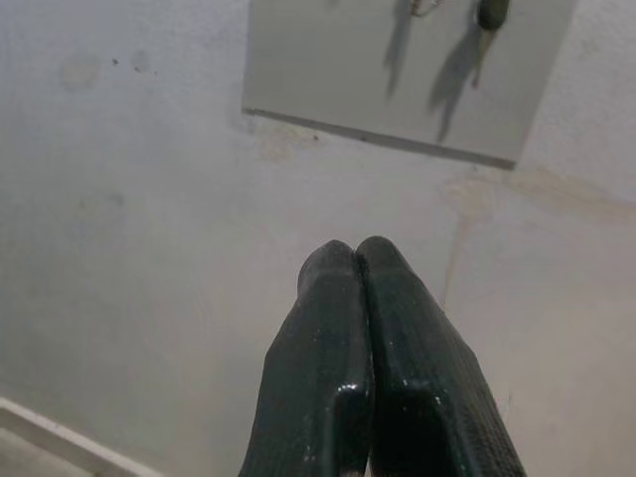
**Please estimate how far the panel located at (339, 71) lies from the surface at (427, 294). Round it.**
0.38 m.

**Which of the surface at (544, 66) and the surface at (82, 38) is at the greater distance from the camera?**
The surface at (82, 38).

**The surface at (610, 272) and the surface at (544, 66): distance? Round it.**
0.21 m.

**Can you tell if the surface at (168, 203) is closer to the camera than the panel located at (339, 71)? Return a boolean.**
False

**How far is the surface at (427, 294) from me, looking through this camera? Round it.**
0.07 m.

